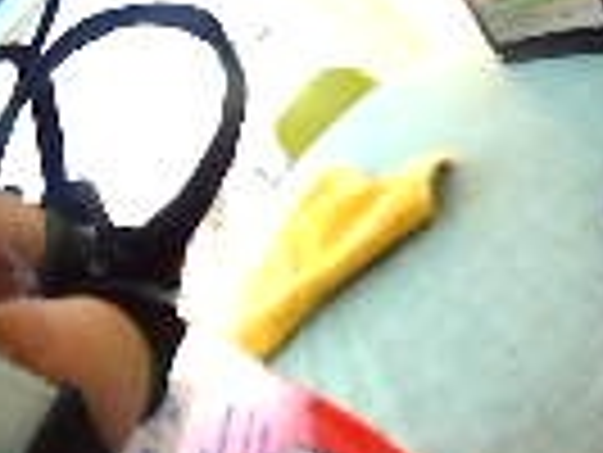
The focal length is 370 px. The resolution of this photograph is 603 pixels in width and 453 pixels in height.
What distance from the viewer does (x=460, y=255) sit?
15.7 cm

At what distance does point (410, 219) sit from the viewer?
19.3cm

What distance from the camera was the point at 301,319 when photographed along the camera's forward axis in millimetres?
246

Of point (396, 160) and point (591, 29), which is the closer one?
point (591, 29)

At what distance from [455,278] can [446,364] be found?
0.042m

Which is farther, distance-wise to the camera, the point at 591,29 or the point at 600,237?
the point at 591,29

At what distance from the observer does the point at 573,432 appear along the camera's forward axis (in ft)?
0.221

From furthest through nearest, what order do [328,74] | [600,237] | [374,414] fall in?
[328,74]
[374,414]
[600,237]

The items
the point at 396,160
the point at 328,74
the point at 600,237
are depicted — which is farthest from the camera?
the point at 328,74

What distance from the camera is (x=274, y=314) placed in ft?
0.797

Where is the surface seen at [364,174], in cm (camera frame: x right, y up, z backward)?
(5.4, 4.7, -33.4)

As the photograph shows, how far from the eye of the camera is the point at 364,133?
1.513ft

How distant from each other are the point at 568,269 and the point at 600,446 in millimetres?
65

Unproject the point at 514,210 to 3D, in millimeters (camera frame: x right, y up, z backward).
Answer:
(92, 11, -148)

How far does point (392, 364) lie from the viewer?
0.148 m

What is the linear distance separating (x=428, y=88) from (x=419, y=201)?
0.894ft

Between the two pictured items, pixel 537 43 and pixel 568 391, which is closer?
pixel 568 391

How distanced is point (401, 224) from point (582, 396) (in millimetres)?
133

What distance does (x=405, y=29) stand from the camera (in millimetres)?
1909

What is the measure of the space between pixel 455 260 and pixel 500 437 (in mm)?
88

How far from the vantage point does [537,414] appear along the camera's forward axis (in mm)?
80

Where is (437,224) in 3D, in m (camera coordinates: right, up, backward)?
(0.071, 0.002, -0.190)

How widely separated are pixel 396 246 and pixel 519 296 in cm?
9.7
